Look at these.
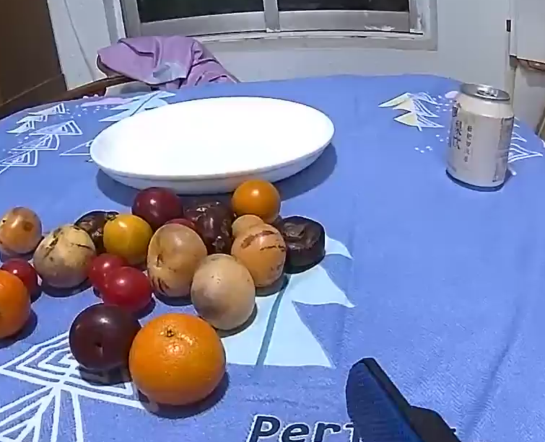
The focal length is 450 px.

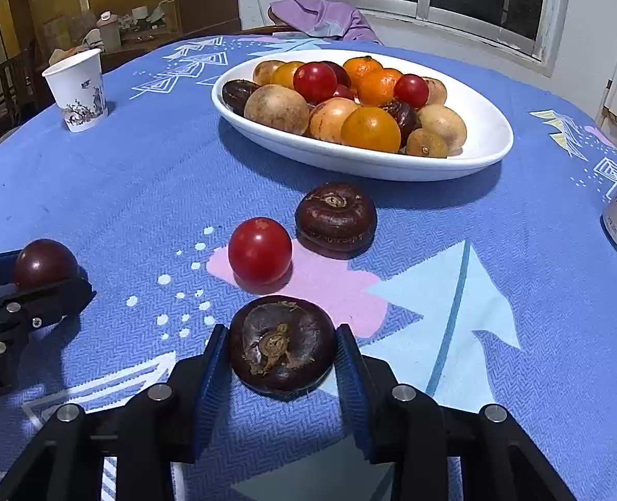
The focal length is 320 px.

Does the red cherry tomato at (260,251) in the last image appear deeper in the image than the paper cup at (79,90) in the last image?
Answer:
No.
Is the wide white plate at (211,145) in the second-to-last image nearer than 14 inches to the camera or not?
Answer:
No.
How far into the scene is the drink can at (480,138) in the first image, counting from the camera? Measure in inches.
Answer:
15.0
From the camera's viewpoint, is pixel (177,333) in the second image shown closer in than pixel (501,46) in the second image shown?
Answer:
Yes.
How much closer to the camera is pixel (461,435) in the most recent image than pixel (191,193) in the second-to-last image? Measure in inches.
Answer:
12.2
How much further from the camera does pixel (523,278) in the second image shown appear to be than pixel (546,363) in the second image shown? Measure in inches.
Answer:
1.4
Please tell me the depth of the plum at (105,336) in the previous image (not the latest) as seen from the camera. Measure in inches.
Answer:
8.3
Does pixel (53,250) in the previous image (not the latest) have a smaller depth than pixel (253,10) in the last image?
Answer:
Yes.
